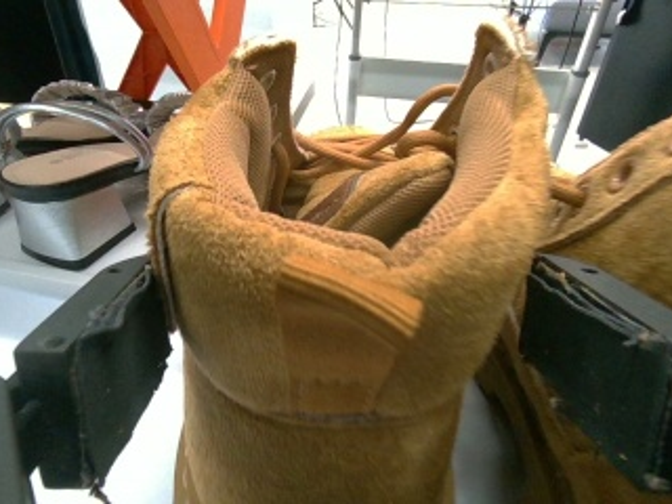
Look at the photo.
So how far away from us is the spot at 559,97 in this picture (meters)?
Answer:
~1.6 m
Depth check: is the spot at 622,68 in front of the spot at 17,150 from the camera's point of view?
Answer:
nope
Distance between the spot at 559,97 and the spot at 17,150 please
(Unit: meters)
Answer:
~1.7 m
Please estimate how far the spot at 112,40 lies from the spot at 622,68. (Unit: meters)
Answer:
~1.8 m
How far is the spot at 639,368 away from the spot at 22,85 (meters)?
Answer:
~1.7 m
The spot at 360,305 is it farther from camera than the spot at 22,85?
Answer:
nope
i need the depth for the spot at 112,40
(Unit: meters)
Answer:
~1.7 m
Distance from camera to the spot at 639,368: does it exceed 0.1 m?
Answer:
nope
